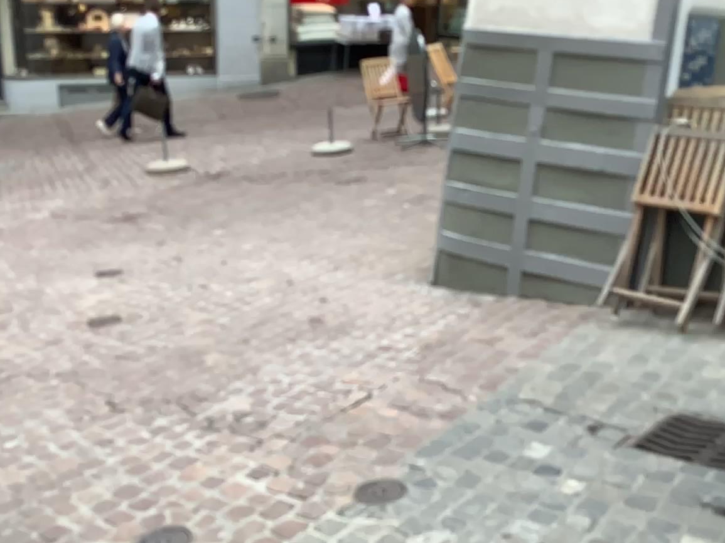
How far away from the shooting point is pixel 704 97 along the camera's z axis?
174 inches

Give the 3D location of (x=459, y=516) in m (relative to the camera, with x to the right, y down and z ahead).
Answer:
(0.29, 0.74, 2.99)

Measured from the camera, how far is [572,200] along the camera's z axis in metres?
4.90

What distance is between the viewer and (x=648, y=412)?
3.63 m

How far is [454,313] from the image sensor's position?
494 cm

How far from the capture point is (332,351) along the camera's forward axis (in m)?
4.55

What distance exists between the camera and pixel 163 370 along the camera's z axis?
4504mm

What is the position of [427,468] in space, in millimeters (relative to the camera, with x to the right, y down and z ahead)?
(215, 662, 3312)

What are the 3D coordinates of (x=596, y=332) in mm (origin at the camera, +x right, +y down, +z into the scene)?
(1050, 276, 4487)

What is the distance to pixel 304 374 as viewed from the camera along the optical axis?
14.1 ft

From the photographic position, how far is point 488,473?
324cm

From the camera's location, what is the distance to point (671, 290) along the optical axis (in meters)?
4.55
